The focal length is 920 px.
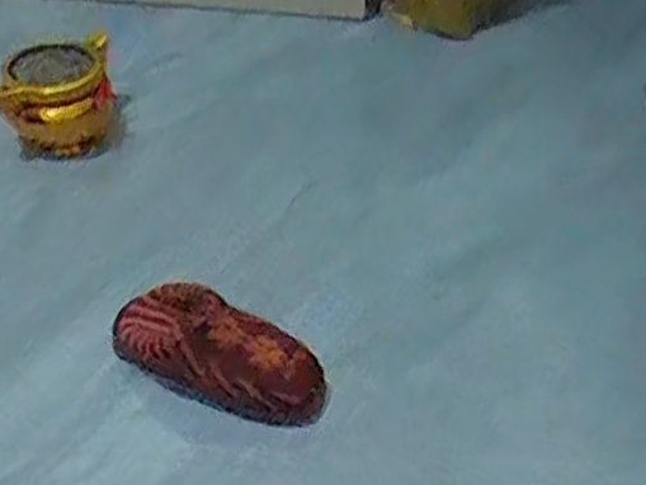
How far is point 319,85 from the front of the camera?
1.634 m

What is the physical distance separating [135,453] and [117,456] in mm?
18

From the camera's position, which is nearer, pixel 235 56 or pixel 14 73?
pixel 14 73

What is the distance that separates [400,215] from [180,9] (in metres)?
0.710

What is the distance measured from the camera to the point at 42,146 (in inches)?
53.39

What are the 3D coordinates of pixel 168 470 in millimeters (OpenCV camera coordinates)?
(-154, 227, 918)

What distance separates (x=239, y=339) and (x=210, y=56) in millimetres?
961

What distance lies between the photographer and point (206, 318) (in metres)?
0.967

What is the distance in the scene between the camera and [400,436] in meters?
0.957

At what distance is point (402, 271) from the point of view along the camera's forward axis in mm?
1267

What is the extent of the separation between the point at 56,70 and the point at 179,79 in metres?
0.485

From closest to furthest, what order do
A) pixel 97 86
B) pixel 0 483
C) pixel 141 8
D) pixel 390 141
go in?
pixel 0 483 < pixel 97 86 < pixel 390 141 < pixel 141 8

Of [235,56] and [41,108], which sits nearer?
[41,108]

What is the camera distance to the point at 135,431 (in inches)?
37.64

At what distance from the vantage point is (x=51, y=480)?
0.913 m

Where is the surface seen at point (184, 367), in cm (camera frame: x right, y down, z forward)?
(-14.6, 13.2, 97.3)

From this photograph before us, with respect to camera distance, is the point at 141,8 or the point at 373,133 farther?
the point at 141,8

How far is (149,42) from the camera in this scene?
1.757 m

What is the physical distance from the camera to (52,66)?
1.311m

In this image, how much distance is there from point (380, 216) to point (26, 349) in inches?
20.95

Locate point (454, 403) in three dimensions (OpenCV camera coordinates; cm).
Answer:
(13.7, 16.7, 95.1)

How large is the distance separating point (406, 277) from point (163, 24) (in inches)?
31.37

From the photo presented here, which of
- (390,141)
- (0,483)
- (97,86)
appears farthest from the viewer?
(390,141)
